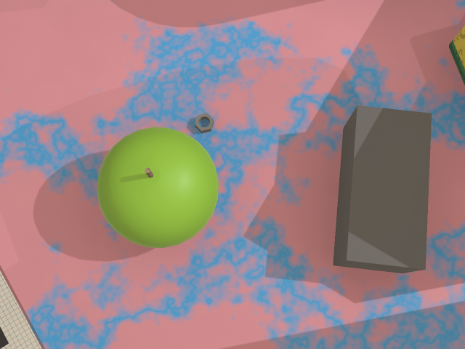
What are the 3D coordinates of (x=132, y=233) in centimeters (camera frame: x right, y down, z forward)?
(-4.7, 2.8, 27.0)

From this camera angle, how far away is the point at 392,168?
0.280 meters

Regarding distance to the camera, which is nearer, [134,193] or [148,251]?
[134,193]

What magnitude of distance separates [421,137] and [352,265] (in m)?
0.074

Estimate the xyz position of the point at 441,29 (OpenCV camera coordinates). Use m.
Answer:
(0.124, -0.086, 0.338)

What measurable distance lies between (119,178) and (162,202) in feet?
0.077

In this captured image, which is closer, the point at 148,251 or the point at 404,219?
the point at 404,219

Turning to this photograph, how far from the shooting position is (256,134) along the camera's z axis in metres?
0.324

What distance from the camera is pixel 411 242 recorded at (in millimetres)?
272

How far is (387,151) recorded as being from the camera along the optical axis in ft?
0.926

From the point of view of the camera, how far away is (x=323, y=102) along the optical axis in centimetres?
32.8

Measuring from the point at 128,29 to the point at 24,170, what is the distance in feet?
0.336

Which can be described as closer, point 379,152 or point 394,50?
point 379,152

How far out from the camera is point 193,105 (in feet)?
1.076

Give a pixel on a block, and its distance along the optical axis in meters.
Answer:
[383,190], 0.278 meters

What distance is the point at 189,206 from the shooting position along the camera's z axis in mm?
266

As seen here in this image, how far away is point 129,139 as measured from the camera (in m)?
0.274

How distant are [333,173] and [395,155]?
45mm
